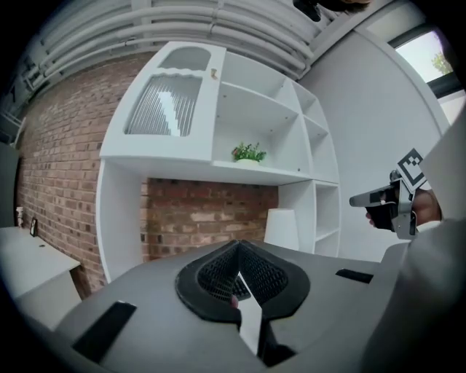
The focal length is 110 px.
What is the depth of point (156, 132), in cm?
22.0
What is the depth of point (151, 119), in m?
0.218
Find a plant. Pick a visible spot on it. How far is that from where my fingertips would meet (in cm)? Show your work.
Where the fingertips would meet: at (243, 235), depth ≈ 11.0 cm
Plant: at (249, 153), depth ≈ 47.9 cm
Forward = object depth − fingertip depth = 47.9 − 11.0 = 36.9 cm
Right of the fingertips ≈ 5.3 cm
Down from the fingertips ≈ -19.6 cm
Straight-line distance = √(forward² + right² + down²) = √(36.9² + 5.3² + (-19.6)²) = 42.1 cm
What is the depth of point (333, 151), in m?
0.512
